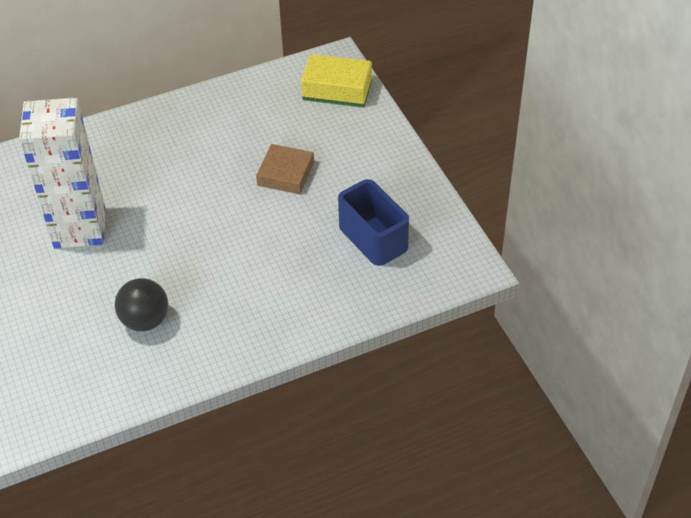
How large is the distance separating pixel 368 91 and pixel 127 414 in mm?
631

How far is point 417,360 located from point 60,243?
1.16 metres

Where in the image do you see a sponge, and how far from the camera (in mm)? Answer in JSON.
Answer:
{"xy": [336, 80], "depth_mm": 1766}

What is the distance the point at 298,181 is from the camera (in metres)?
1.66

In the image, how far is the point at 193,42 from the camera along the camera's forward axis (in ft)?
7.34

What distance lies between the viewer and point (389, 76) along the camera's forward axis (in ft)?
10.49

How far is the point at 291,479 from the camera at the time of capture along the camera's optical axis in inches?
95.96

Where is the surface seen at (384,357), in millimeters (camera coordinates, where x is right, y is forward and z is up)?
(83, 2624, -212)

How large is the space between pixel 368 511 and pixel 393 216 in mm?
965

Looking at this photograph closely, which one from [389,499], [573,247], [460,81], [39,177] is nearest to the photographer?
[39,177]

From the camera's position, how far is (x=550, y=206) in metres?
2.23

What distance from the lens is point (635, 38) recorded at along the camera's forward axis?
5.778 feet

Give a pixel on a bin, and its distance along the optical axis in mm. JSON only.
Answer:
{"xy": [373, 221], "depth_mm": 1639}

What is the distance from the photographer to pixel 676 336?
76.30 inches

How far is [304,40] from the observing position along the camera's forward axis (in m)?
3.30

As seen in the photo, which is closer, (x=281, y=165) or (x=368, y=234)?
(x=368, y=234)

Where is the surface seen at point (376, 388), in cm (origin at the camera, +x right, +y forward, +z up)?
(6.5, 257.3, -27.4)

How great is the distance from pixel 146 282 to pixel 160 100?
0.40 metres

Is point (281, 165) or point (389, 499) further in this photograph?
point (389, 499)
